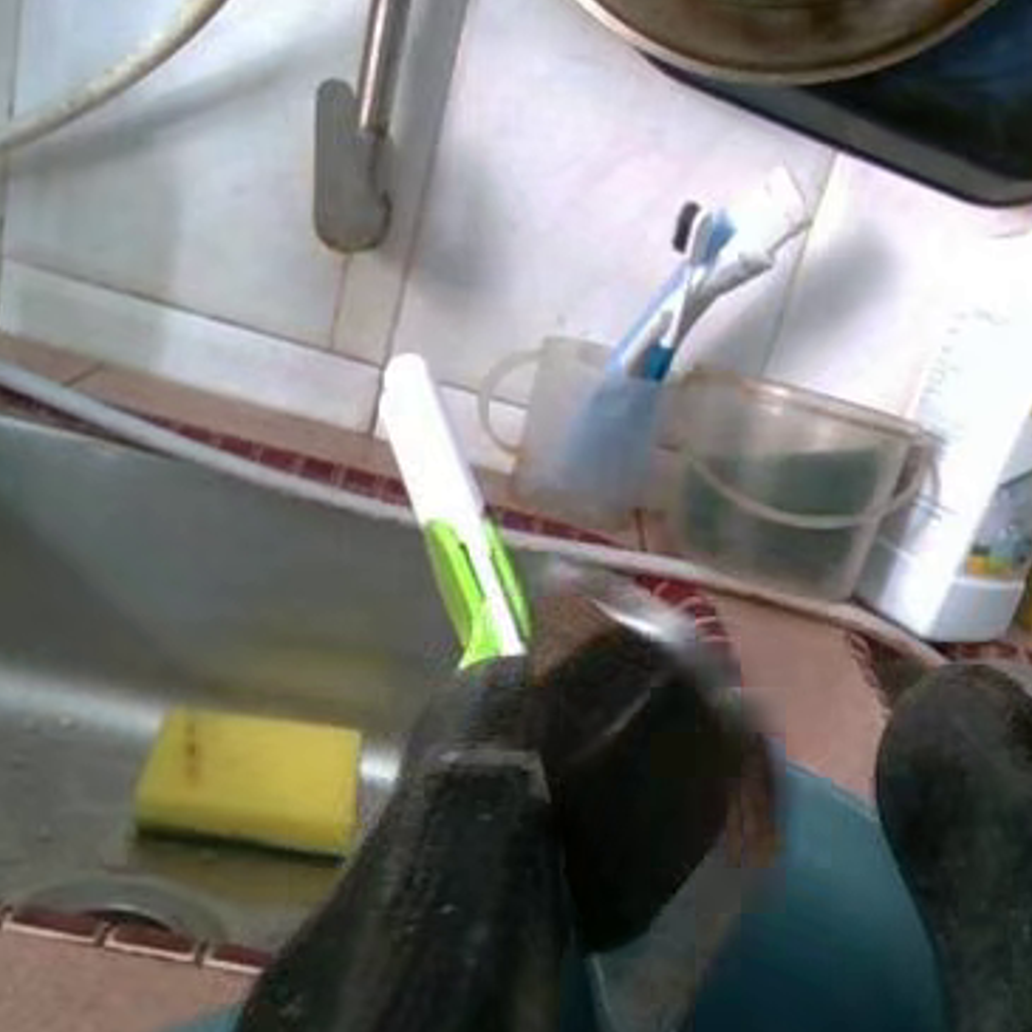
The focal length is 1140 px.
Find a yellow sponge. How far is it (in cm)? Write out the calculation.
Location: (264, 781)
Endpoints: (145, 766), (358, 793)
Span in the image = √((358 - 145)² + (793 - 766)²) = 215 px
Real span ≈ 9.4 cm
Distance from the camera = focal length × real span / span in the image = 1140 × 9.4 / 215 = 49.8 cm
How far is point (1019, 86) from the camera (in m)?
0.52
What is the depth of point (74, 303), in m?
0.56
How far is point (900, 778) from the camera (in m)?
0.10
